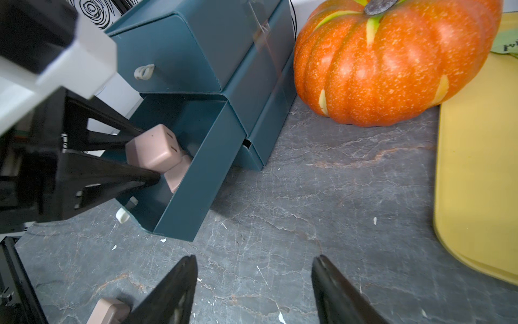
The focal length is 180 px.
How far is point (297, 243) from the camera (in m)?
0.234
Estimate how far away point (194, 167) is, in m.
0.186
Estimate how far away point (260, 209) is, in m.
0.277
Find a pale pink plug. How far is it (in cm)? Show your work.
Location: (153, 151)
Opposite edges: (142, 133), (164, 172)
Size in pixels = sqrt((164 - 142)^2 + (172 - 133)^2) = 45 px
Real size: about 4.3 cm
Depth = focal length * real size / size in pixels = 180 * 4.3 / 45 = 17.2 cm
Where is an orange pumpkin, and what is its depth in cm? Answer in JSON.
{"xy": [380, 66], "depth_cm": 19.2}
